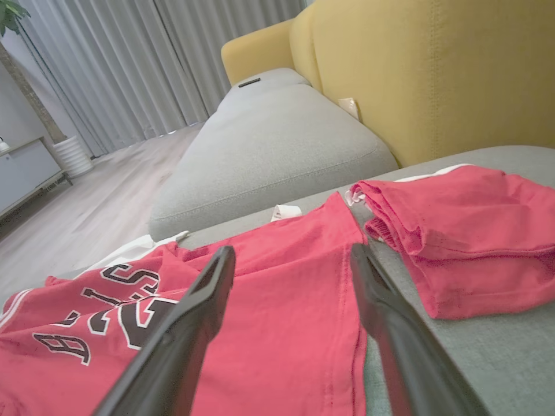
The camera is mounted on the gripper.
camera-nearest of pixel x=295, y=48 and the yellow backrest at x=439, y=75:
the yellow backrest at x=439, y=75
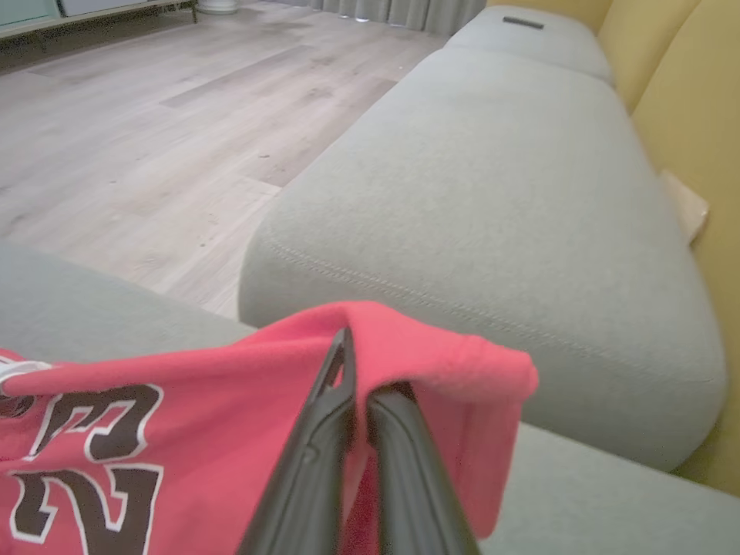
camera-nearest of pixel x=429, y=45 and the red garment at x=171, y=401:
the red garment at x=171, y=401
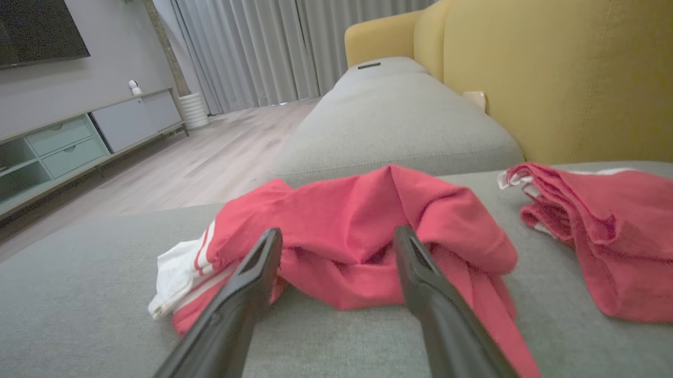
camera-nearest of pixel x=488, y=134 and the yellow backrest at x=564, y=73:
the yellow backrest at x=564, y=73
